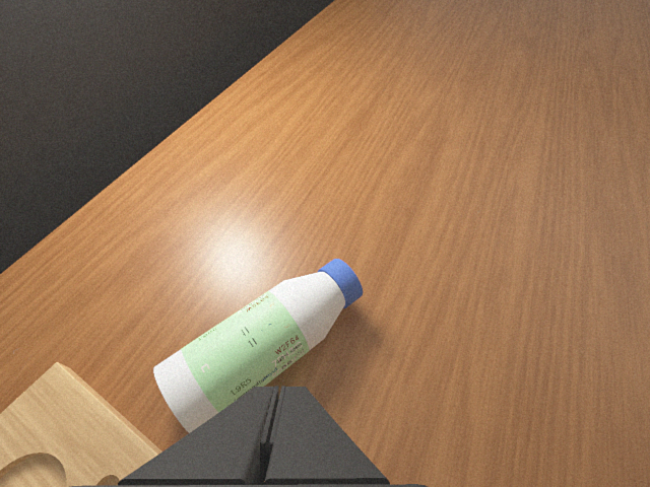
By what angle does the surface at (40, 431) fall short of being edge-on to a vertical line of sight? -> 90 degrees
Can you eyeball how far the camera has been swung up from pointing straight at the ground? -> 36 degrees
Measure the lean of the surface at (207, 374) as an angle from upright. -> 72 degrees
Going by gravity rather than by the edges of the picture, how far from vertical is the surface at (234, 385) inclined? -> 39 degrees
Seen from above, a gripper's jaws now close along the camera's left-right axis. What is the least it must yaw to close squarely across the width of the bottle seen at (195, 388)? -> 51 degrees
